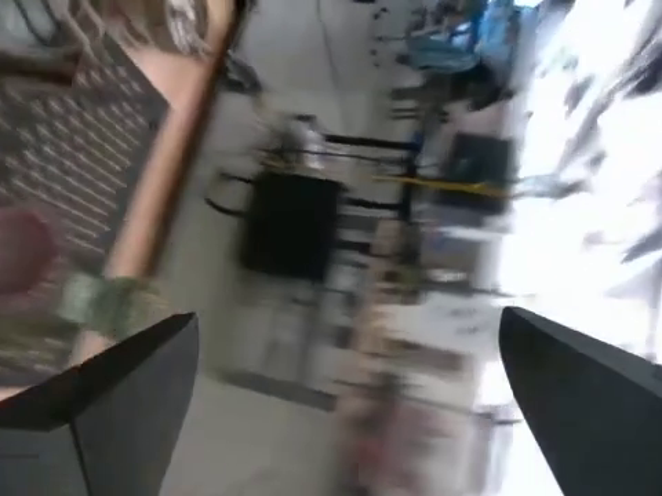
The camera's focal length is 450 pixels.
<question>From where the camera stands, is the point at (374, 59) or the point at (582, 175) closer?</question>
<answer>The point at (582, 175)</answer>
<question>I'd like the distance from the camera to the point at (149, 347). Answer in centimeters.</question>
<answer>8 centimetres</answer>
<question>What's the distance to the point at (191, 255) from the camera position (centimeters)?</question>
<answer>228 centimetres</answer>
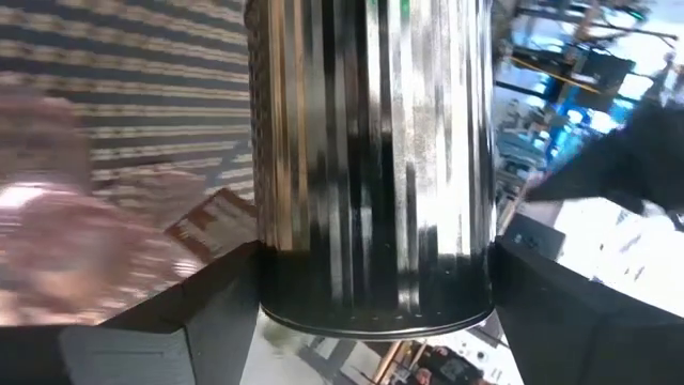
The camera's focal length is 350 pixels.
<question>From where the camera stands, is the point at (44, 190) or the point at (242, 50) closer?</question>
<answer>The point at (44, 190)</answer>
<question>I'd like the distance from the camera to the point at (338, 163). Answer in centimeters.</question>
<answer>8 centimetres</answer>
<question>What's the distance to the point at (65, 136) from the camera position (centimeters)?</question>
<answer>16 centimetres</answer>
